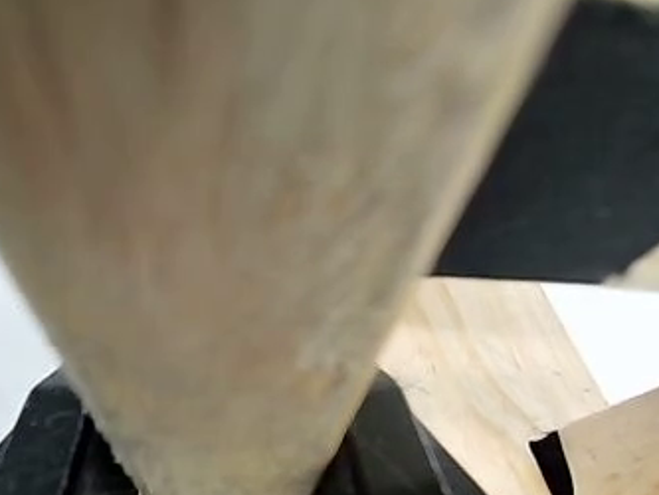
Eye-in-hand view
How far away does the spot at (262,161) sit from the point where this was shot, in millimetres? Answer in JSON.
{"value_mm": 64}
At what distance from the camera does the spot at (16,115) appear, in millimetres? Answer in JSON.
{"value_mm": 72}
The spot at (42,38) is less than 100 millimeters from camera, true? Answer in JSON.
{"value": true}
Please tell me the depth of the spot at (313,189) as seen from the camera. Use millimetres. Answer in JSON.
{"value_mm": 77}
what is distance of the spot at (626,153) to the camera
Use millimetres. Answer in JSON.
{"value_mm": 70}
In this image, is the spot at (590,127) over 30 millimeters away from the camera? Answer in JSON.
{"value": true}
